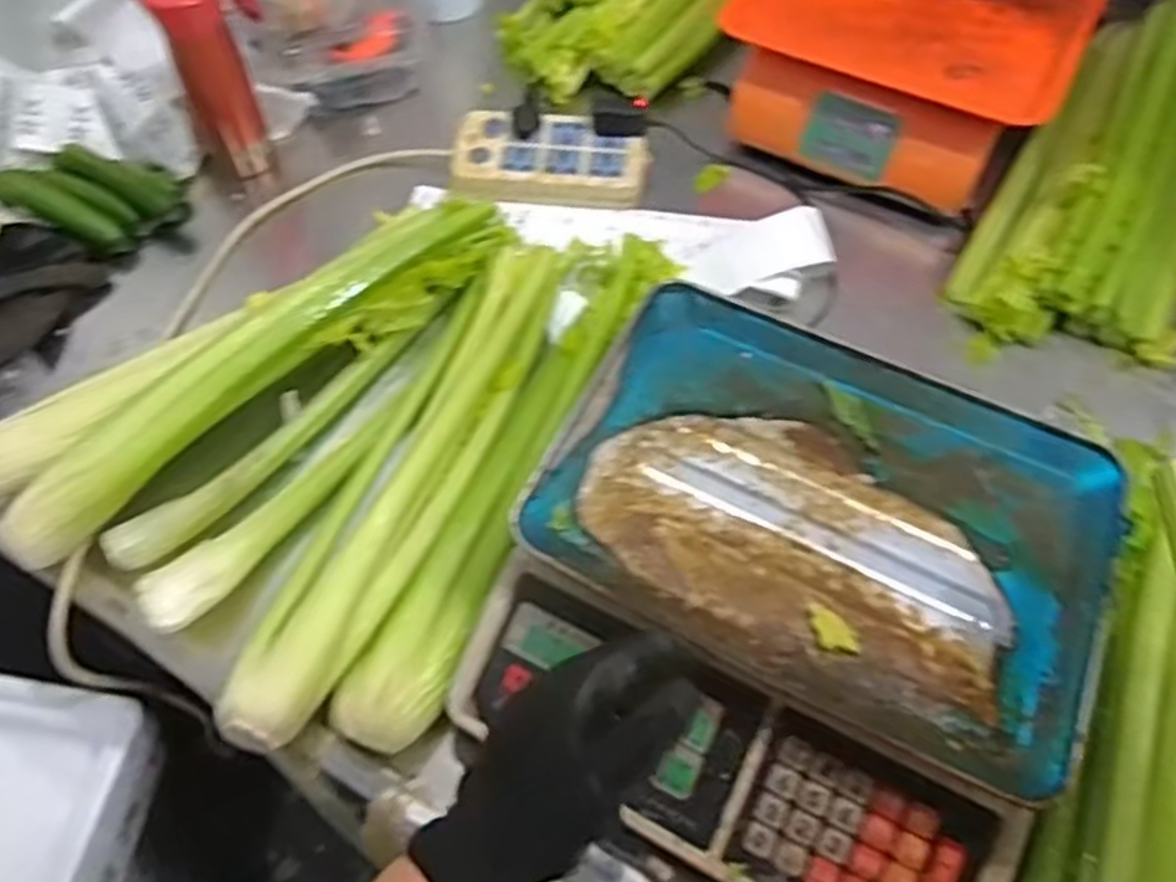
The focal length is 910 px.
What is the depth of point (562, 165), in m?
0.87
